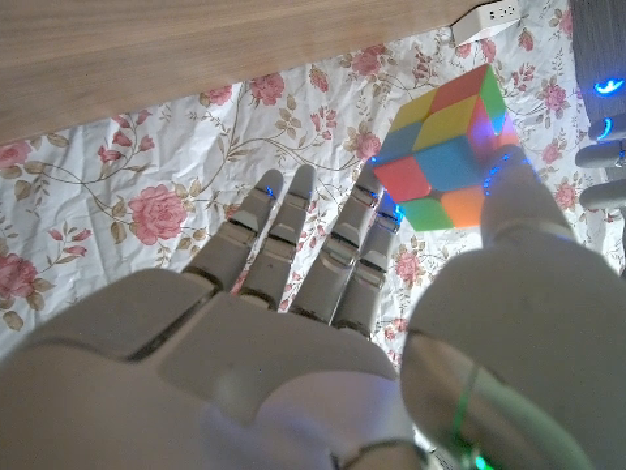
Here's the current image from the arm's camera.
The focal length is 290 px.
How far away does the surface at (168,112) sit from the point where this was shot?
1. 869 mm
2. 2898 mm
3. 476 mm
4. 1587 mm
3. 476 mm
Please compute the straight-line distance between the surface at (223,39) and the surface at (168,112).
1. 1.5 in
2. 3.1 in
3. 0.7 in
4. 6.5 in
4. 6.5 in
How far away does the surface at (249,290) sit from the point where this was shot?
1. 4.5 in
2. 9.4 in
1. 4.5 in
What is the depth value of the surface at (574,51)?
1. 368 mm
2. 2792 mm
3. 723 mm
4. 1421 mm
3. 723 mm
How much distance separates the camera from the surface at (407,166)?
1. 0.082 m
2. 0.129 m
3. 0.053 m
2. 0.129 m
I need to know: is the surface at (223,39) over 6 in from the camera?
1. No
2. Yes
2. Yes
